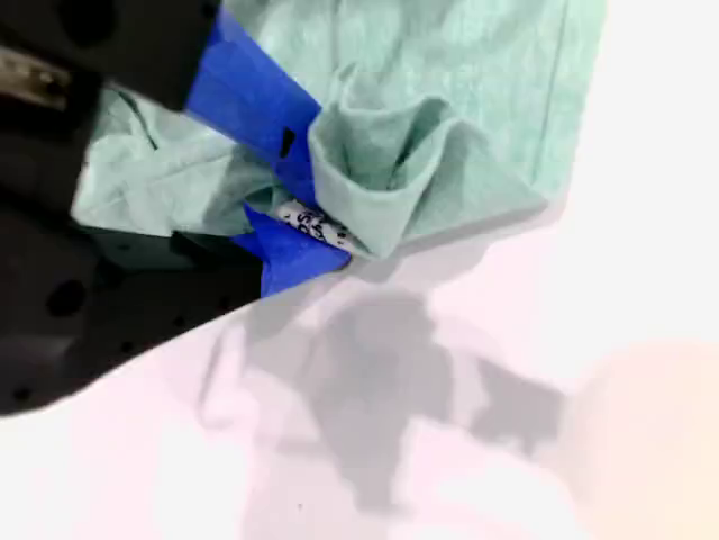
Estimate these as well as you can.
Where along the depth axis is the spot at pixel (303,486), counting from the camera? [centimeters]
13.3 cm.
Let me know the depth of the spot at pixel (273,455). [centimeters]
14.0 cm.
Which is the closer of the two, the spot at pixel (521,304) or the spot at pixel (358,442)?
The spot at pixel (521,304).
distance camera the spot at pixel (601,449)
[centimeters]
8.7 cm.
